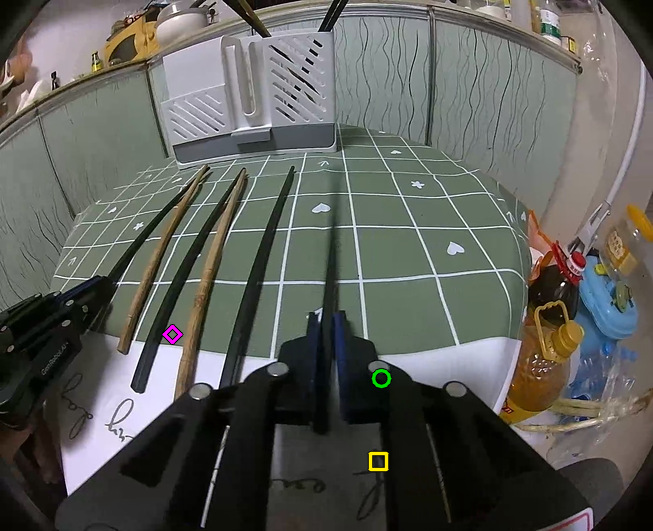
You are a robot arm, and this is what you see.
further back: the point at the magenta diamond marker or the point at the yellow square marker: point at the magenta diamond marker
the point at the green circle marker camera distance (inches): 3
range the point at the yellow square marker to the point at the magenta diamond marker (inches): 5
